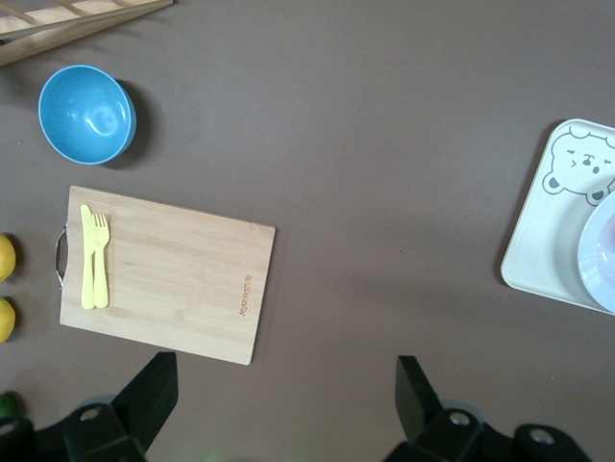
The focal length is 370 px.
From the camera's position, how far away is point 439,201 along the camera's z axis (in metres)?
0.569

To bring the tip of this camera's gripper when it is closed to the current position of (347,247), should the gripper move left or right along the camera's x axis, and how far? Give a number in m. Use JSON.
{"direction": "right", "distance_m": 0.068}

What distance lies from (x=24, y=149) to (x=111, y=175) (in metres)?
0.144

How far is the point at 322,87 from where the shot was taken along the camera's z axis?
0.546 meters

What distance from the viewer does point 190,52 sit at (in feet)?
1.787

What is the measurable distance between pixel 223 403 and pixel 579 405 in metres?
0.598

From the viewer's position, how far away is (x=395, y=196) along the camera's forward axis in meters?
0.570

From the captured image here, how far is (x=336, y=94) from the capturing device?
0.548 metres

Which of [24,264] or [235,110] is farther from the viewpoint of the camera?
[24,264]

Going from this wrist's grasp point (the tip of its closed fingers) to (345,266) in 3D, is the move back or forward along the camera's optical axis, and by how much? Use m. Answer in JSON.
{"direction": "forward", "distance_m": 0.427}

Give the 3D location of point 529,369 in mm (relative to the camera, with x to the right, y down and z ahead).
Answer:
(361, 220, 608)

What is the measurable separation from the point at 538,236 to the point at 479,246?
8.8 cm

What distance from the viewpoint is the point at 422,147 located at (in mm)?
556

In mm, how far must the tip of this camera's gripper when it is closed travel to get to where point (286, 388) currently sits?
507

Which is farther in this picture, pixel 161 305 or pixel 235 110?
pixel 161 305

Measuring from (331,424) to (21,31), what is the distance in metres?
0.746

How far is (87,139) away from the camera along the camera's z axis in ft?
1.809

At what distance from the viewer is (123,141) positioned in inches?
21.54

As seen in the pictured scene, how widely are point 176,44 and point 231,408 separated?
1.937ft

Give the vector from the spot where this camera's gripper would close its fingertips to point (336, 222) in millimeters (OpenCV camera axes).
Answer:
(51, -81, 416)

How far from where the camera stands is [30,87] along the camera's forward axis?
0.563 metres

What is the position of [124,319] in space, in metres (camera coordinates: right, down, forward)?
(-0.307, 0.138, 0.611)

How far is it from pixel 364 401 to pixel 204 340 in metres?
0.289

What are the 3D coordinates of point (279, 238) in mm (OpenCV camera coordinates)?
(-49, 5, 587)

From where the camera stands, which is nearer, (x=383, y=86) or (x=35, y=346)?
(x=383, y=86)
